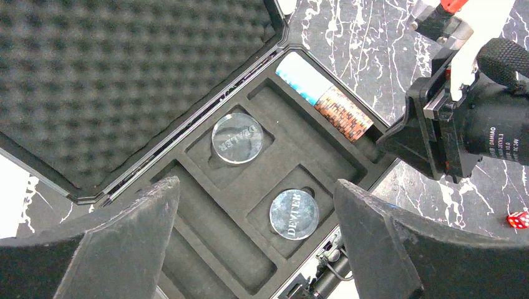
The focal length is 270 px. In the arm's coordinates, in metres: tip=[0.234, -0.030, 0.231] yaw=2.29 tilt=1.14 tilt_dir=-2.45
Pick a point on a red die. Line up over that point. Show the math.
Red die: pixel (518, 218)
Going straight down, the gripper lands at: (248, 204)
Offset right in the picture ≈ 0.372 m
Offset up in the picture ≈ -0.014 m
Picture right, in the arm's axes = (cos(yaw), sin(yaw)) = (cos(2.29), sin(2.29)) = (-0.659, 0.752)
Picture up, in the arm's axes = (-sin(yaw), cos(yaw)) = (-0.752, -0.659)
Move = offset right · picture right + offset up · picture up = 0.372 · (-0.659, 0.752) + (-0.014) · (-0.752, -0.659) = (-0.235, 0.289) m
Target = tip + move = (0.234, -0.030) + (-0.235, 0.289) = (-0.001, 0.259) m
Length of the move = √((-0.235)² + 0.289²) = 0.372 m
Lined up before the move (within 0.02 m)? 0.372 ≥ 0.02, so no
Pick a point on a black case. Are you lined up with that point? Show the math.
Black case: pixel (232, 261)
Going straight down, the gripper lands at: (248, 204)
Offset right in the picture ≈ -0.018 m
Offset up in the picture ≈ -0.064 m
Picture right, in the arm's axes = (cos(yaw), sin(yaw)) = (cos(2.29), sin(2.29)) = (-0.659, 0.752)
Picture up, in the arm's axes = (-sin(yaw), cos(yaw)) = (-0.752, -0.659)
Move = offset right · picture right + offset up · picture up = -0.018 · (-0.659, 0.752) + (-0.064) · (-0.752, -0.659) = (0.060, 0.029) m
Target = tip + move = (0.234, -0.030) + (0.060, 0.029) = (0.294, -0.001) m
Length of the move = √(0.060² + 0.029²) = 0.067 m
Lined up (within 0.02 m)? 0.067 ≥ 0.02, so no
